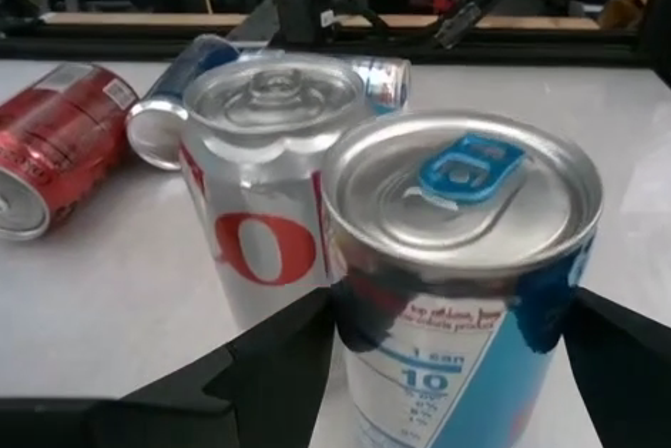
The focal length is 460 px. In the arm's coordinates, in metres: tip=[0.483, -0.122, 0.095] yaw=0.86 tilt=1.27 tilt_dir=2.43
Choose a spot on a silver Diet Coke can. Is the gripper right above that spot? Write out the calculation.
Silver Diet Coke can: pixel (264, 209)
Going straight down, the gripper lands at: (445, 306)
Offset right in the picture ≈ -0.051 m
Offset up in the picture ≈ 0.034 m
Picture right, in the arm's axes = (cos(yaw), sin(yaw)) = (cos(0.86), sin(0.86)) = (0.652, 0.758)
Picture up, in the arm's axes = (-sin(yaw), cos(yaw)) = (-0.758, 0.652)
Move = offset right × picture right + offset up × picture up = -0.051 × (0.652, 0.758) + 0.034 × (-0.758, 0.652) = (-0.059, -0.016) m
New position = tip + move = (0.483, -0.122) + (-0.059, -0.016) = (0.424, -0.138) m
Distance to move = √((-0.059)² + (-0.016)²) = 0.061 m
Lined up (within 0.02 m)? 0.061 ≥ 0.02, so no
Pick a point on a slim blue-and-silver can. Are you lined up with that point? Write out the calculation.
Slim blue-and-silver can: pixel (463, 278)
Going straight down, the gripper lands at: (445, 306)
Offset right in the picture ≈ -0.002 m
Offset up in the picture ≈ -0.021 m (measured in the arm's xy plane; from this camera angle, the point appears above the landing spot)
Picture right, in the arm's axes = (cos(yaw), sin(yaw)) = (cos(0.86), sin(0.86)) = (0.652, 0.758)
Picture up, in the arm's axes = (-sin(yaw), cos(yaw)) = (-0.758, 0.652)
Move = offset right × picture right + offset up × picture up = -0.002 × (0.652, 0.758) + (-0.021) × (-0.758, 0.652) = (0.015, -0.015) m
New position = tip + move = (0.483, -0.122) + (0.015, -0.015) = (0.498, -0.137) m
Distance to move = √(0.015² + (-0.015)²) = 0.021 m
Lined up (within 0.02 m)? 0.021 ≥ 0.02, so no
